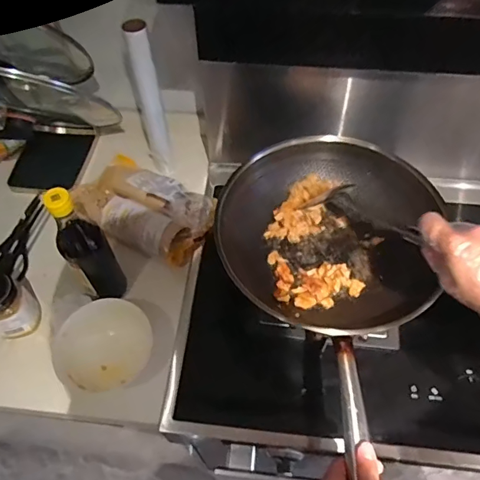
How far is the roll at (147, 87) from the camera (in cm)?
77.6
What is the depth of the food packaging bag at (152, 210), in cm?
79.7
